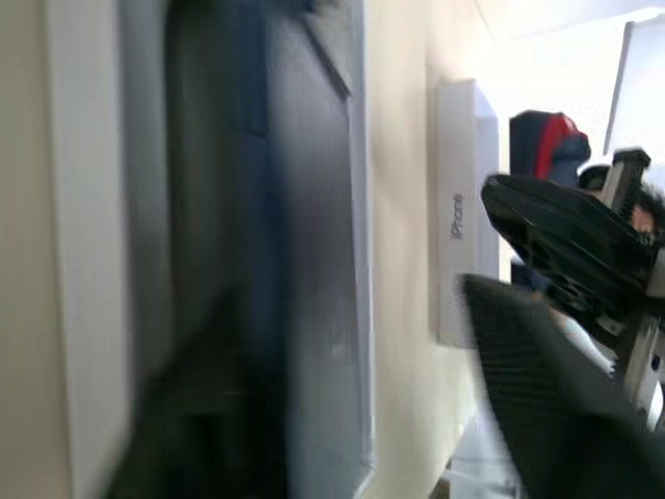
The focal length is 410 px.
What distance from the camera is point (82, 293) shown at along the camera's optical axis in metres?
0.071

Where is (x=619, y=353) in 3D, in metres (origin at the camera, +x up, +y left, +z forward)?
(-0.040, -0.112, 0.158)

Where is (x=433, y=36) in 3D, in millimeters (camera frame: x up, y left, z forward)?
(136, -64, 257)

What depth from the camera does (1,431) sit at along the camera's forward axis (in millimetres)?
63

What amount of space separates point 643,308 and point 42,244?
0.189 meters

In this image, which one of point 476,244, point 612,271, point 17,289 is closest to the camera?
point 17,289

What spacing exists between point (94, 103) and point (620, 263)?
17.3cm

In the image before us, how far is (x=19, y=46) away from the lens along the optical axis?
63mm

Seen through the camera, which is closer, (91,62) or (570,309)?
(91,62)

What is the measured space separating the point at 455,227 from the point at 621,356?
128 millimetres

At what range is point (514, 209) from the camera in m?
0.136

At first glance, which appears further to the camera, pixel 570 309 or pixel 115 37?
pixel 570 309

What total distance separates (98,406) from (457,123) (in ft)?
0.846

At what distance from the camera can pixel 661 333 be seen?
0.496 feet

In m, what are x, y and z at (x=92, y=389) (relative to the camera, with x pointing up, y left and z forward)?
(-0.025, 0.043, 0.073)

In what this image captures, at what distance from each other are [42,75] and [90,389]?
54mm

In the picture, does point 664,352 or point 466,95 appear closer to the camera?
point 664,352

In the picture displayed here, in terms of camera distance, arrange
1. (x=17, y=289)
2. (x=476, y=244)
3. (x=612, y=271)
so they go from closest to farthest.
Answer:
(x=17, y=289) → (x=612, y=271) → (x=476, y=244)

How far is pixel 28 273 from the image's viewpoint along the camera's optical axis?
0.215 ft

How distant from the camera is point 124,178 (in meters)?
0.076

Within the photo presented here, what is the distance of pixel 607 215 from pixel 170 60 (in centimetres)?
14.5

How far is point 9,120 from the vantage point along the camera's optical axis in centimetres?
6.2

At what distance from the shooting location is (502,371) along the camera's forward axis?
0.255 ft
